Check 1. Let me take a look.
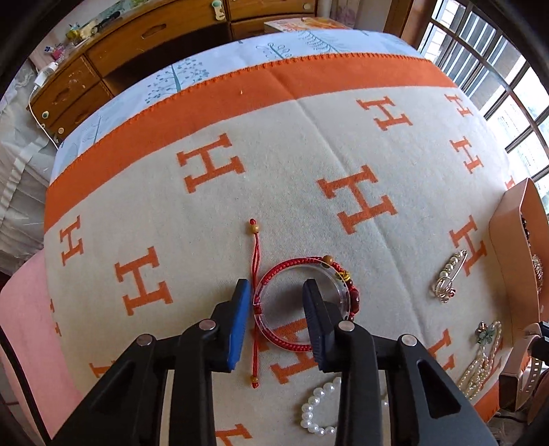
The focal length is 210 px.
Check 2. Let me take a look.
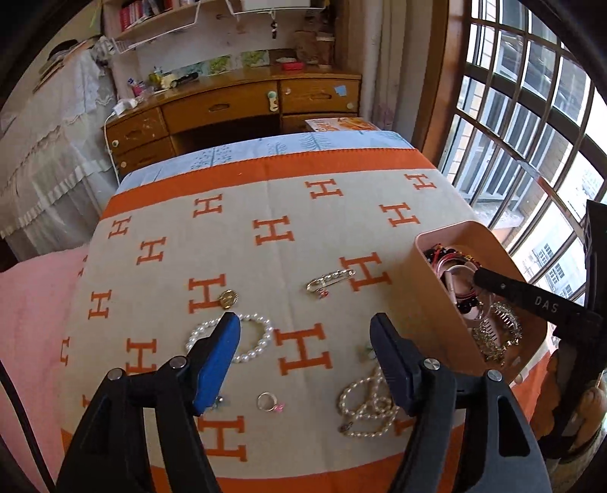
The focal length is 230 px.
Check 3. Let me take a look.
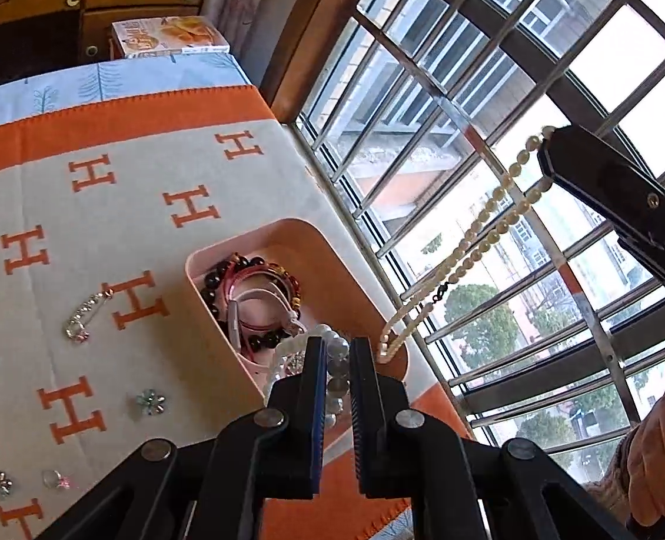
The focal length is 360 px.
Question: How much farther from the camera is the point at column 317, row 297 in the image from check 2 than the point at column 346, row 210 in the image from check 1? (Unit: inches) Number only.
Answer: 3.6

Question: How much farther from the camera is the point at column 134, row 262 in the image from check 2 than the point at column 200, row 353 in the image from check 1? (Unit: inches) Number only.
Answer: 7.9

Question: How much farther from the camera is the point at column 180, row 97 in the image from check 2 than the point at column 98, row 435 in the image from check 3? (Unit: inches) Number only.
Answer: 18.7

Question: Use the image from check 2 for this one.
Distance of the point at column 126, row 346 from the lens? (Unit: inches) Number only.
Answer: 7.6

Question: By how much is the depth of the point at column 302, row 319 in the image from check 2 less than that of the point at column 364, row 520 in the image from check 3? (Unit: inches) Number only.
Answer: 1.5

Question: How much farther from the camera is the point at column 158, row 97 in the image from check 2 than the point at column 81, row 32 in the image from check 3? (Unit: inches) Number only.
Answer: 4.9

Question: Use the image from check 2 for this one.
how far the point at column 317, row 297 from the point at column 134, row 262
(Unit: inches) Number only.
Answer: 9.9

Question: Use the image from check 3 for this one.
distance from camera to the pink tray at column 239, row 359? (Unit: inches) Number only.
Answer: 9.4

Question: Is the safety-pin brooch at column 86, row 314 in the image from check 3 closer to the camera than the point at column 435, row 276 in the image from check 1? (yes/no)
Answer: No.

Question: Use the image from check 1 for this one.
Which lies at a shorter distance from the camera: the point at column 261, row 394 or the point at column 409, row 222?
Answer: point at column 261, row 394

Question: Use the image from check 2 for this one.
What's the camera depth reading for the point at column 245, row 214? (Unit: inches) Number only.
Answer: 12.0

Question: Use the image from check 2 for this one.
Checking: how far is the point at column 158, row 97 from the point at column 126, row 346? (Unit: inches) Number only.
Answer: 43.6

